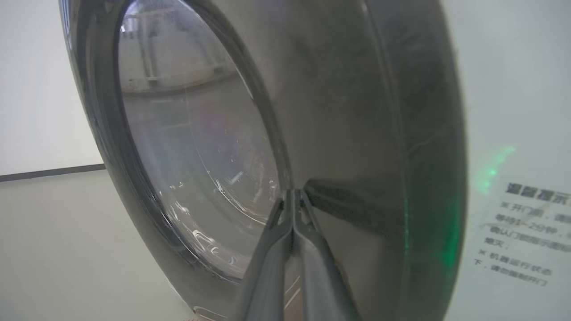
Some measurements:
(1) Give me the depth of the spot at pixel <41, 160>.
Solution: ~956 millimeters
(2) Under 40 millimeters from the camera, the spot at pixel <515, 266>?
Solution: no
(3) How far from the spot at pixel <41, 160> is the spot at pixel <515, 266>?
Solution: ~1508 millimeters
